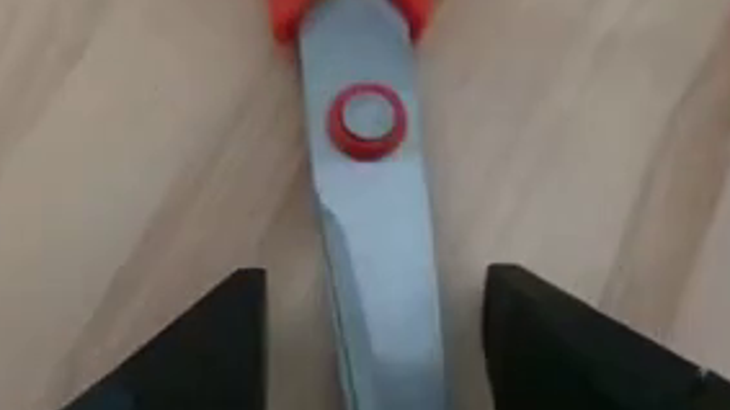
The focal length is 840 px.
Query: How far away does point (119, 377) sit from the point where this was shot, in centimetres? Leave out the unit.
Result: 7.3
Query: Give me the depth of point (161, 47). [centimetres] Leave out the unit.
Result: 12.6
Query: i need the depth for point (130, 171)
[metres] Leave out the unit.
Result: 0.120
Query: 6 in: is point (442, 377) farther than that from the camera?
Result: No.
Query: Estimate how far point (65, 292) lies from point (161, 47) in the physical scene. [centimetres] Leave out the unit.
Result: 4.0
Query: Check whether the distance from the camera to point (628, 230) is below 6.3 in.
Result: Yes.
